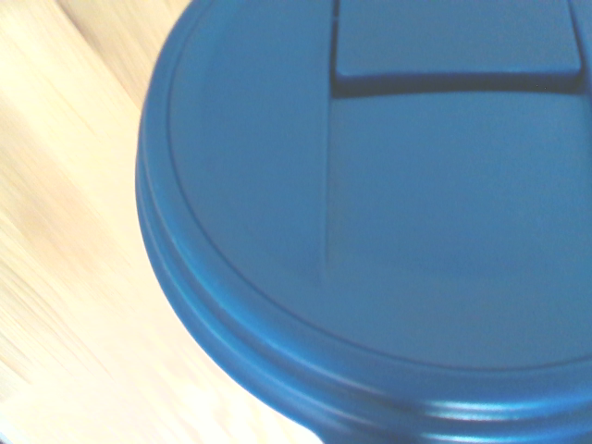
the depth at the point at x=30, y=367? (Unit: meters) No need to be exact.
0.37 m
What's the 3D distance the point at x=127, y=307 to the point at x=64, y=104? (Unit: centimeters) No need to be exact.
13 cm
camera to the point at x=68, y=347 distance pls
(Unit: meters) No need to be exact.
0.37 m
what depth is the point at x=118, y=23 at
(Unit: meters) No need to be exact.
0.32 m
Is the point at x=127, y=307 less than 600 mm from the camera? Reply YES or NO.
YES
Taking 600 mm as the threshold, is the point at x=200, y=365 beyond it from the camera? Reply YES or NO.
NO
